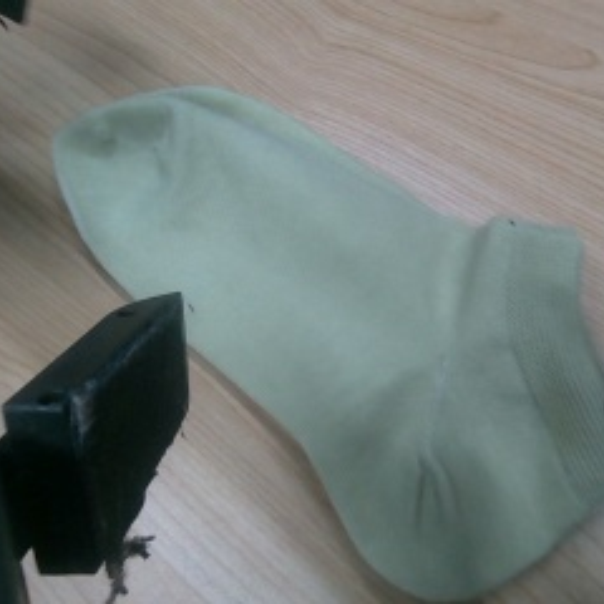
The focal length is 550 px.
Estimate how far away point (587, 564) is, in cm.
13.0
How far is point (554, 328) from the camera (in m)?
0.14
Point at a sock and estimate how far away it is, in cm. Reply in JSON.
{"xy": [338, 366], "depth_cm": 15.4}
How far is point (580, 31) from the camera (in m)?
0.20
